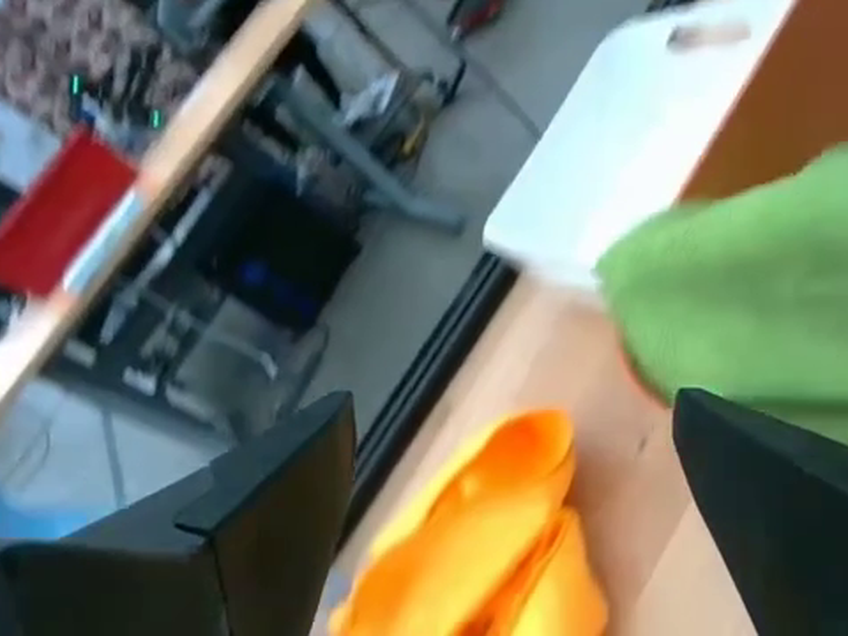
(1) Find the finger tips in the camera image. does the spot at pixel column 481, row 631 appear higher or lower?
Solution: lower
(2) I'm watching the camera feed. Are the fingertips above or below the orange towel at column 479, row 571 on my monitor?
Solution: above
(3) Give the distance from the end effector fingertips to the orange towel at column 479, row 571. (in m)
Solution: 0.226 metres
